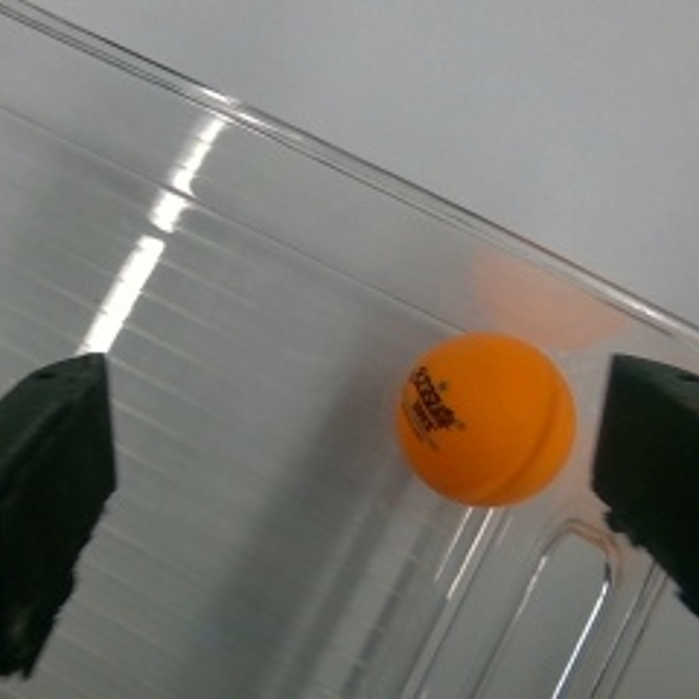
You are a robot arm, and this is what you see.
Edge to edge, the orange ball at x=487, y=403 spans 4 cm.
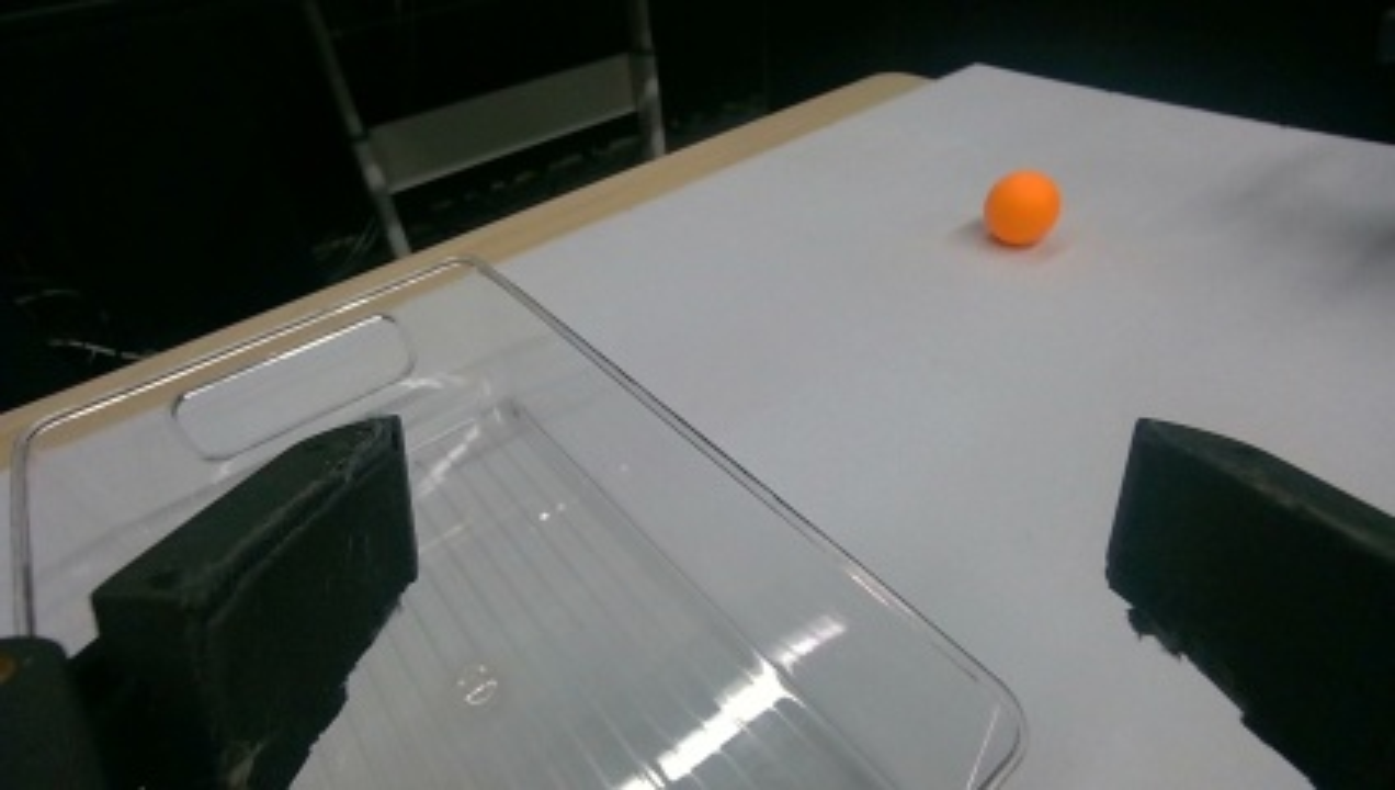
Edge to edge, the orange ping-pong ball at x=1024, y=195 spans 4 cm.
